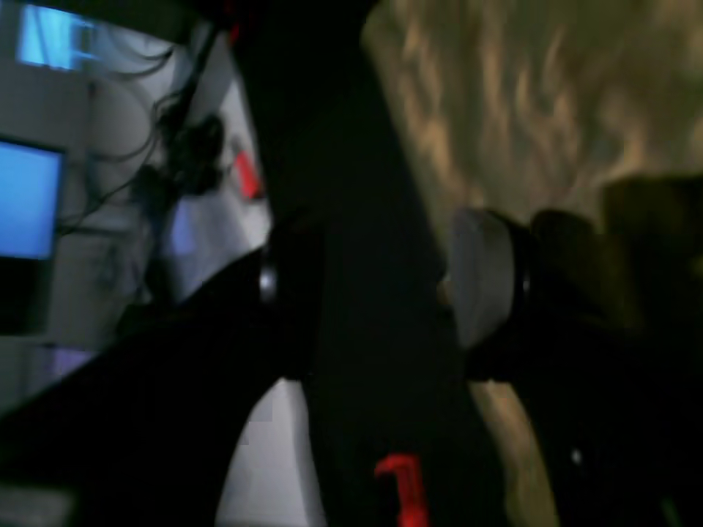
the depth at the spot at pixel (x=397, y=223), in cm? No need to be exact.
Approximately 32 cm
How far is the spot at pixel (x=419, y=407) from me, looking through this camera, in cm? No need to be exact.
Approximately 29 cm
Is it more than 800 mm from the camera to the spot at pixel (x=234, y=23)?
No
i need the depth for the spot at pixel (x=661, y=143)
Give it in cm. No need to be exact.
Approximately 17 cm
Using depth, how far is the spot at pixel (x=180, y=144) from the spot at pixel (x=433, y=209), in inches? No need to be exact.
Approximately 17 in
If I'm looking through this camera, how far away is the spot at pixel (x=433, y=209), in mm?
Approximately 285 mm
